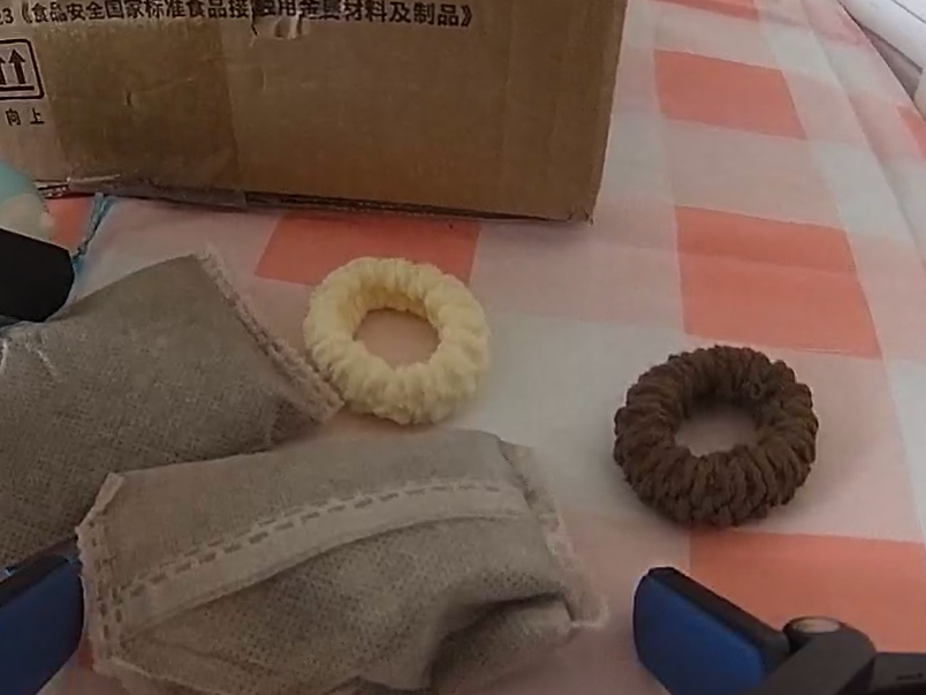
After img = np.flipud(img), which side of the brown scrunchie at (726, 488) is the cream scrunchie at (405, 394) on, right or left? Left
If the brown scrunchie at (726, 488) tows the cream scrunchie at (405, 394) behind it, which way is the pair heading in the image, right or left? Right
